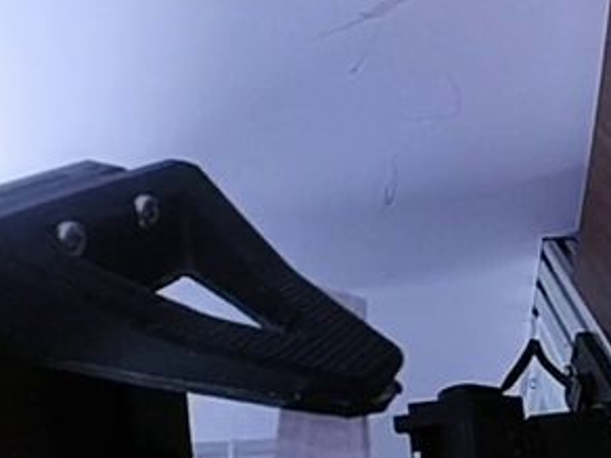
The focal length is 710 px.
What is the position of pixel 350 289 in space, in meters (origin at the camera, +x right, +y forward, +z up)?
(0.040, 0.628, -0.054)

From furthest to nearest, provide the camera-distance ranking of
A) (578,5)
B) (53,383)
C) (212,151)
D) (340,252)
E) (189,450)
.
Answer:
(340,252) > (212,151) > (578,5) > (189,450) > (53,383)

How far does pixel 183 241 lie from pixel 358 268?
47.1cm

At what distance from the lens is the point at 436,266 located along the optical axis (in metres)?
0.613

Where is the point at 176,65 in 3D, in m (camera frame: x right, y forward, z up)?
(-0.102, 0.537, 0.125)

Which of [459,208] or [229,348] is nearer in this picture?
[229,348]

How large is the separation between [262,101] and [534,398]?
36.3 centimetres

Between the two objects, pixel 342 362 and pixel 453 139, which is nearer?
pixel 342 362

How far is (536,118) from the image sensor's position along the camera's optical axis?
53.8cm

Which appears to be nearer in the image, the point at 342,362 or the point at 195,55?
the point at 342,362

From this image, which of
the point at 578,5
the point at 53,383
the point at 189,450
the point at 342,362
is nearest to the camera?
the point at 342,362

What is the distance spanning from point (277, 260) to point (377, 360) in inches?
1.43

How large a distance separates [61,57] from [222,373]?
0.489 metres

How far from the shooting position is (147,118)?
0.560 m

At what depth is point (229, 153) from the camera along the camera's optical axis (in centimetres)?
57.1

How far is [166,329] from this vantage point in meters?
0.114

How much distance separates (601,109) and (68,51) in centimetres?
40.7

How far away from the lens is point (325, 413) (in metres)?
0.109

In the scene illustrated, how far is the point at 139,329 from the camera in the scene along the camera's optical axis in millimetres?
114

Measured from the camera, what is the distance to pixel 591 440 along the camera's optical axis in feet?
1.344

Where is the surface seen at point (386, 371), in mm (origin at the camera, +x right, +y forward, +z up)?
(13, 113, -23)

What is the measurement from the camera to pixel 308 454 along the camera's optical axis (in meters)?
0.100

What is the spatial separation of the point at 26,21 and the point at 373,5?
0.273m
